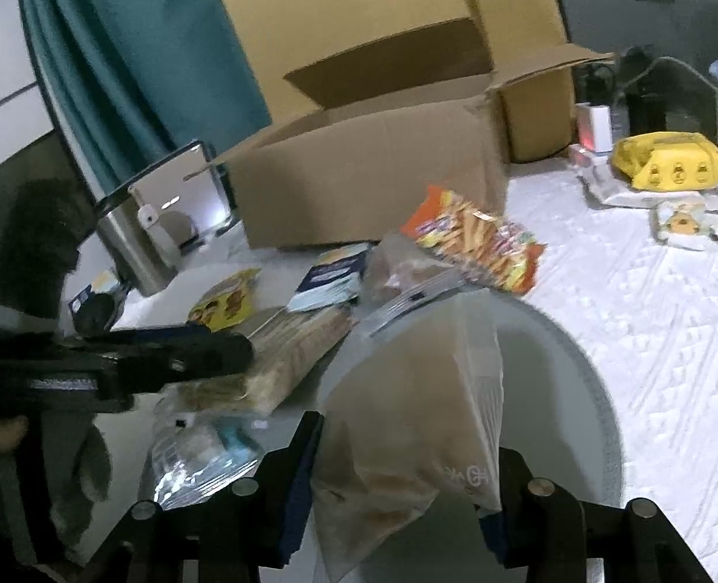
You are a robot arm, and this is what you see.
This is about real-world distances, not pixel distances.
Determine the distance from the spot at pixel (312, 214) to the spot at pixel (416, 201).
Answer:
Approx. 4.1 inches
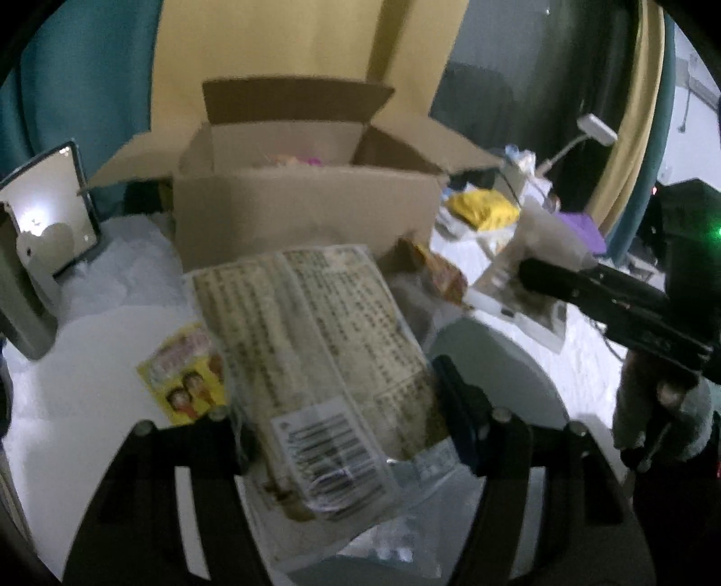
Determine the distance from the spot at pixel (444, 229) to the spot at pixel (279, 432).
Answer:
Approx. 16.5 inches
